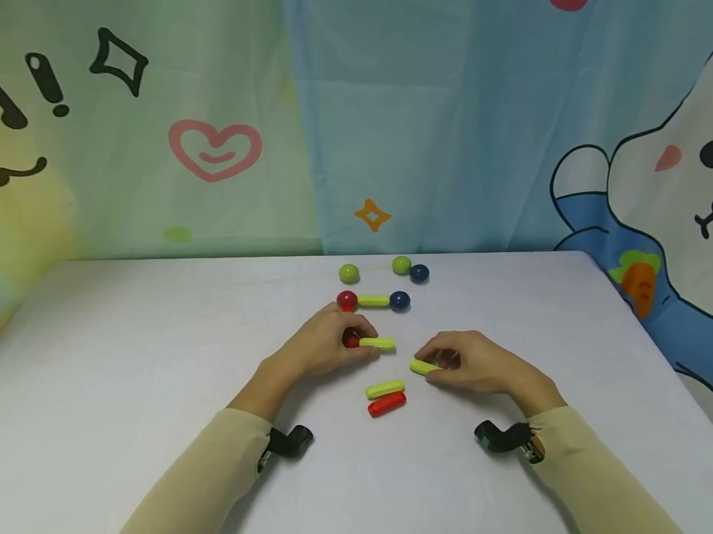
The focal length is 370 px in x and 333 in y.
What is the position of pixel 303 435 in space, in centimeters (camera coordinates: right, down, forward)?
(-6.2, 22.4, 43.8)

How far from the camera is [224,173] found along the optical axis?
57.0cm

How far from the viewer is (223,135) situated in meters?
0.510

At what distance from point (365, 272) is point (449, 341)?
23.2cm

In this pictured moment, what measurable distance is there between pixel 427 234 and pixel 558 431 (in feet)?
1.306

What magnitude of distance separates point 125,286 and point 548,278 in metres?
0.724

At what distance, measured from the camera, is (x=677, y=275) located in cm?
53.2

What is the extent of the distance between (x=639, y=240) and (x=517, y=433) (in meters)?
0.429

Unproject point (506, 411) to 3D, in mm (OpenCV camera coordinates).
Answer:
(201, 214, 484)

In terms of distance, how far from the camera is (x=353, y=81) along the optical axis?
1.470ft

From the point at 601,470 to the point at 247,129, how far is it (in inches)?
23.63

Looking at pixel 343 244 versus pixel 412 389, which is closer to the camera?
pixel 412 389

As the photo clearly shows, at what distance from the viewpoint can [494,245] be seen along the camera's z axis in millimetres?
720

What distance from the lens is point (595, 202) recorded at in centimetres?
62.9

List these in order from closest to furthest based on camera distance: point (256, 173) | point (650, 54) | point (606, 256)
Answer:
point (650, 54) < point (256, 173) < point (606, 256)

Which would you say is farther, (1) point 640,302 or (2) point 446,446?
(1) point 640,302

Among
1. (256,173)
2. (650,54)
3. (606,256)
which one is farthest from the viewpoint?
(606,256)

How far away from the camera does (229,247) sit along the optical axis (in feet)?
2.220

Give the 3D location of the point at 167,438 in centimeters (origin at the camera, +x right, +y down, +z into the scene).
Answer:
(-24.2, 24.6, 47.8)

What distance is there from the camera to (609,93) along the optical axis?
471mm

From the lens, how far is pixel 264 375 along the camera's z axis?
440 millimetres

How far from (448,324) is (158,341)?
0.442 m

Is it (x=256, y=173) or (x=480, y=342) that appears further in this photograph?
(x=256, y=173)
